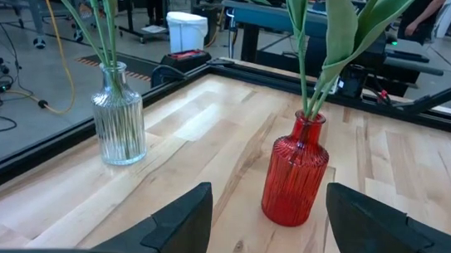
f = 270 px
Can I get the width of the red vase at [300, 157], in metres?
~0.055 metres.
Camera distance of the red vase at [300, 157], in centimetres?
~26.2 centimetres.
